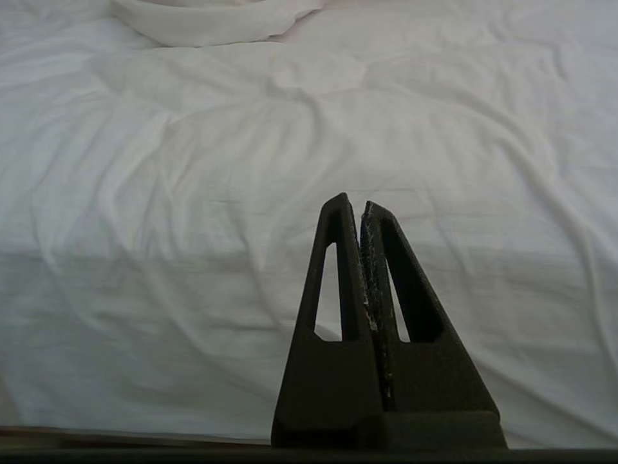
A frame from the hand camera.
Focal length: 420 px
Operator: I need to know: is the spot at pixel (535, 137) over 600 millimeters from the camera?
Robot: Nope
Operator: What's the camera's distance to the spot at pixel (329, 77) in mm? A rough figure will do.
Robot: 393
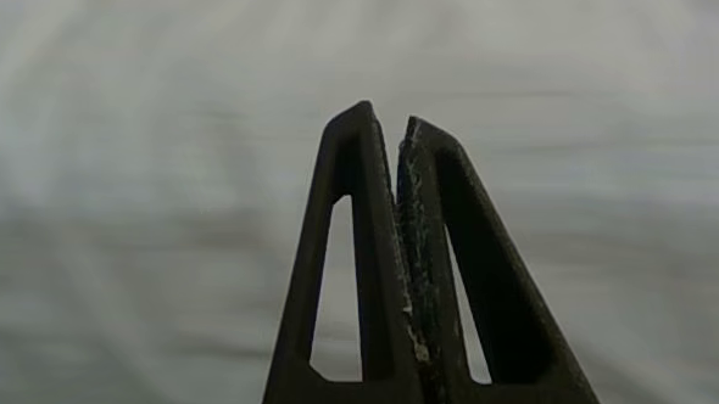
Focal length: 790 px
Operator: I need to know: is the spot at pixel (661, 51) over 100 millimeters from the camera?
Robot: Yep
Operator: What's the camera's distance to the spot at pixel (49, 133) in mm? A rough figure will do.
Robot: 281
